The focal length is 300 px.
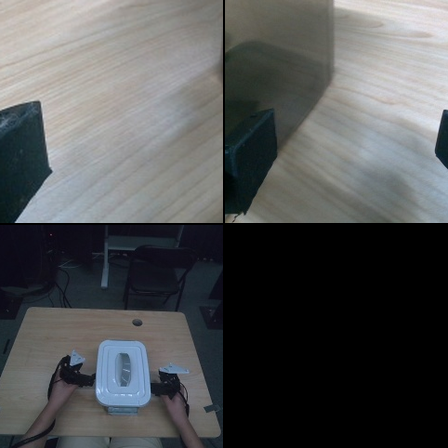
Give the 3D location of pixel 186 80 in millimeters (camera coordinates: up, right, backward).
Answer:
(19, 45, -174)

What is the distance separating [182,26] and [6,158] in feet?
0.527

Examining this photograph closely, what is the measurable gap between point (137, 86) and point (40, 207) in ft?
0.267

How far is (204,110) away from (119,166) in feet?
0.185

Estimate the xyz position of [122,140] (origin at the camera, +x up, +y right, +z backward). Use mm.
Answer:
(-15, 6, -158)

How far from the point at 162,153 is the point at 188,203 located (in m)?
0.028

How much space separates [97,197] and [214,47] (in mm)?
118

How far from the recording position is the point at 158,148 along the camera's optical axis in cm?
15.3

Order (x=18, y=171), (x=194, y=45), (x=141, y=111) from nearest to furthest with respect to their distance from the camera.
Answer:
(x=18, y=171)
(x=141, y=111)
(x=194, y=45)

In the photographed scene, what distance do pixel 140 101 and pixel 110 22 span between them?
0.071 meters

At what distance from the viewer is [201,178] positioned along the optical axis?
0.141m

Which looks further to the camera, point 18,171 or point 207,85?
point 207,85

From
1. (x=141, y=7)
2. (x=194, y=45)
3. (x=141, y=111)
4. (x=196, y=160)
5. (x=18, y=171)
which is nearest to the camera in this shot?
(x=18, y=171)

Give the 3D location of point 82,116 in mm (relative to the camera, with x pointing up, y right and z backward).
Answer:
(-3, -15, -168)

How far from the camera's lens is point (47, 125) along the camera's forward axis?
16.8 cm

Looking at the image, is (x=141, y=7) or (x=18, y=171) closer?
(x=18, y=171)

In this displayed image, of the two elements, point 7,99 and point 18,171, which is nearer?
point 18,171

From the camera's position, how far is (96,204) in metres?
0.142

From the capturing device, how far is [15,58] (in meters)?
0.198

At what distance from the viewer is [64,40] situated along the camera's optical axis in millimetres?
203

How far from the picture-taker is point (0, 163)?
0.240 feet

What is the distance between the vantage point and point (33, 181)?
86 mm

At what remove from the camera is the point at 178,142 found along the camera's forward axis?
15.3 centimetres
